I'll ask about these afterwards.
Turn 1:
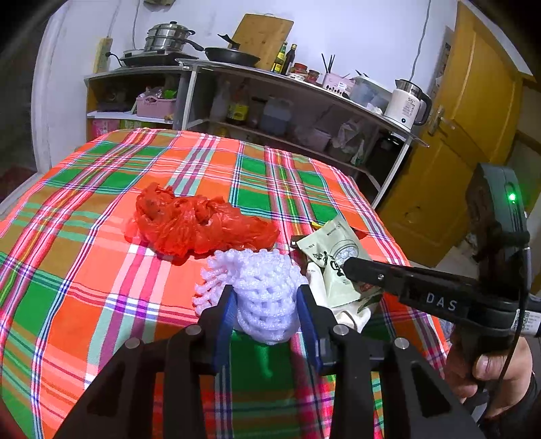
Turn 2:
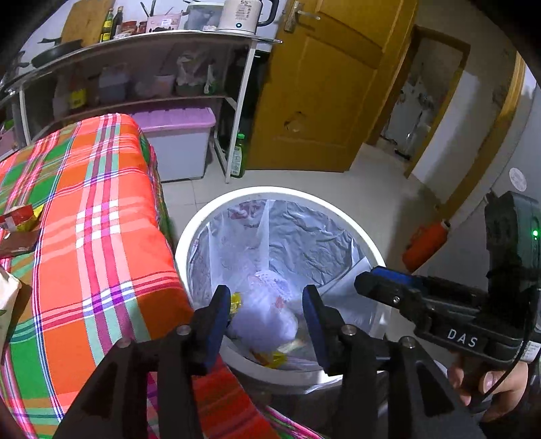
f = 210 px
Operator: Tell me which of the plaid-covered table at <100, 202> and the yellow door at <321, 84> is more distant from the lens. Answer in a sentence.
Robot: For the plaid-covered table at <100, 202> versus the yellow door at <321, 84>, the deeper object is the yellow door.
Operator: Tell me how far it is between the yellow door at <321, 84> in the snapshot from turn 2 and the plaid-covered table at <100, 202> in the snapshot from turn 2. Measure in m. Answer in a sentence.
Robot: In the real scene, the yellow door at <321, 84> in the snapshot from turn 2 and the plaid-covered table at <100, 202> in the snapshot from turn 2 are separated by 1.109 metres, point to point.
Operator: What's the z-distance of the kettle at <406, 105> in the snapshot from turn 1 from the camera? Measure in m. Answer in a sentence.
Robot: From the lens, the kettle at <406, 105> in the snapshot from turn 1 is about 0.605 metres away.
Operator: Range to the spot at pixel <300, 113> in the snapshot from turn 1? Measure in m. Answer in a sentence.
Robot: The depth of the spot at pixel <300, 113> in the snapshot from turn 1 is 1.060 metres.
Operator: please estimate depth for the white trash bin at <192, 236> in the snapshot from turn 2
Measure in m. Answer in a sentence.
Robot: Looking through the camera, the white trash bin at <192, 236> in the snapshot from turn 2 is about 0.201 metres away.
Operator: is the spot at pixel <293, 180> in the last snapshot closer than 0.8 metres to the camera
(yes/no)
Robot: no
